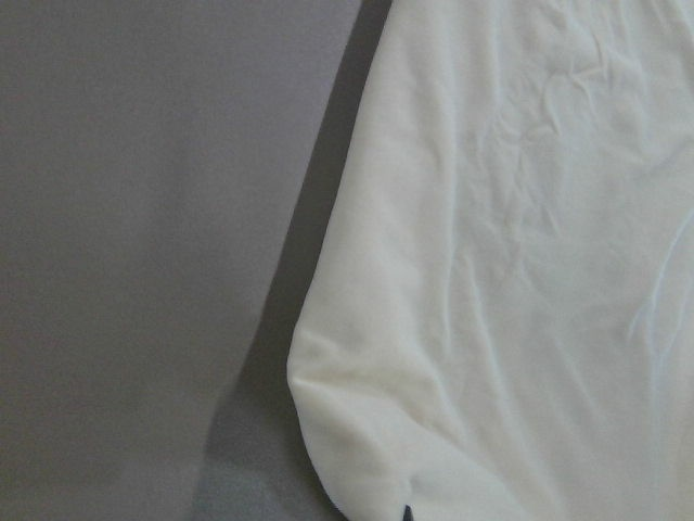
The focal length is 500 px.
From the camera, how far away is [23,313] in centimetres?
13.6

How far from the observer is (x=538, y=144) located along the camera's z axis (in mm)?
235

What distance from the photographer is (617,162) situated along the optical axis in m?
0.269

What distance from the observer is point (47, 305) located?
0.457ft

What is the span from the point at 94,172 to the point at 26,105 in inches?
0.91

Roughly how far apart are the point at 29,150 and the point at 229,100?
2.31 inches

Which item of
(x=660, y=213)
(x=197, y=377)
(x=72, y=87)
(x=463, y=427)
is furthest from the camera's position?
(x=660, y=213)

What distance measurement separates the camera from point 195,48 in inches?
6.10

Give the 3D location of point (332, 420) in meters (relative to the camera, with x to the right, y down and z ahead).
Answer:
(-0.005, 0.053, 0.169)

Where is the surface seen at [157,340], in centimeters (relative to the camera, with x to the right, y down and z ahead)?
(-5.8, 2.4, 15.5)

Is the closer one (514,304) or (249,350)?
(249,350)

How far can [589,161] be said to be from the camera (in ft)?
0.843

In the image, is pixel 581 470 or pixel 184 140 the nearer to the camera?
pixel 184 140

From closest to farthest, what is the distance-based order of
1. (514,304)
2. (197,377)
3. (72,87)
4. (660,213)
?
1. (72,87)
2. (197,377)
3. (514,304)
4. (660,213)

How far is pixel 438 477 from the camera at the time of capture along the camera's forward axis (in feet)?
0.628

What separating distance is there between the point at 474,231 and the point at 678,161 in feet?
0.544

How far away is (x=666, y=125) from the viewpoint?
289mm

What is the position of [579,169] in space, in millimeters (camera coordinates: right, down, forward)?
(116, -47, 253)

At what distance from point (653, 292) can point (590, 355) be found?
0.060 meters

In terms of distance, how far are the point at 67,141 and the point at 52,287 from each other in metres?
0.040

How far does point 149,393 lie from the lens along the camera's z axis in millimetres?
155

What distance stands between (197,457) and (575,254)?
0.198 meters

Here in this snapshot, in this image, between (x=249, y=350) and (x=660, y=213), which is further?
(x=660, y=213)
